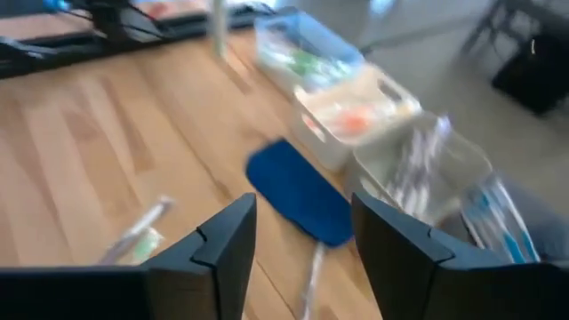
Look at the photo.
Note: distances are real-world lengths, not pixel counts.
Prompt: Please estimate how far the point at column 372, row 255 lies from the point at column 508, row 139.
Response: Around 2.47 m

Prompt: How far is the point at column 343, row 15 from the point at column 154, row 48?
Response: Around 2.52 m

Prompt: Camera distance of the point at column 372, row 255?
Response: Around 0.09 m

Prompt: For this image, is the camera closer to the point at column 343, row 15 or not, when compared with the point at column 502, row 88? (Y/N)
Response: N

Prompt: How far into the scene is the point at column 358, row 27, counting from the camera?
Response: Around 2.61 m

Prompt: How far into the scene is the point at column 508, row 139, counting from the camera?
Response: Around 2.00 m

